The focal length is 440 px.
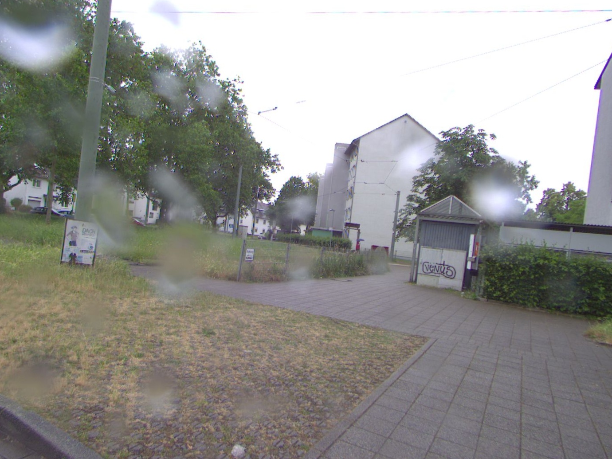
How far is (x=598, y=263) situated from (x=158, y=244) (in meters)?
14.7

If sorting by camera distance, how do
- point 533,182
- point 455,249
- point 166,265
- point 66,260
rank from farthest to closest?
point 533,182 > point 455,249 > point 166,265 > point 66,260

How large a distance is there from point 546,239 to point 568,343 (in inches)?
235

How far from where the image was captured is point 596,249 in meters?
12.8

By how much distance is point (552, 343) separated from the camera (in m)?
8.00

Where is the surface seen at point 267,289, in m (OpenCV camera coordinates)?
(-0.97, 1.44, 10.83)

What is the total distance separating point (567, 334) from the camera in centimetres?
904

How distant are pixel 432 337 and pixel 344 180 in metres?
57.7

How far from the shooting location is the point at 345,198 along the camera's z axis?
64.2 m

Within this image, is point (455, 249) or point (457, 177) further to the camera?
point (457, 177)

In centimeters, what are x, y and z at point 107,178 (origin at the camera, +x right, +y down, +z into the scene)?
(-1652, -407, 3540)

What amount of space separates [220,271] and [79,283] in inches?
188

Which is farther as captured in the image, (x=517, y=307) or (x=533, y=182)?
(x=533, y=182)

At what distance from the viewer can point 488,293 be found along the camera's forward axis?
1295cm

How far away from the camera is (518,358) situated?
21.5 feet

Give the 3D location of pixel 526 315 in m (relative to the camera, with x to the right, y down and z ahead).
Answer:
(5.50, 2.08, 11.39)

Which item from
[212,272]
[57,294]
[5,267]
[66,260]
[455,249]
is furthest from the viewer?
[455,249]

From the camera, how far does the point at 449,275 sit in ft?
52.2

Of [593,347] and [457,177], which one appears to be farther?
[457,177]

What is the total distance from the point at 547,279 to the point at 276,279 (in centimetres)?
736

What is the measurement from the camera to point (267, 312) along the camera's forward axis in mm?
7738

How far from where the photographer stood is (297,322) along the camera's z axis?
7.26 meters

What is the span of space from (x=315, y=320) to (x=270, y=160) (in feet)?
136
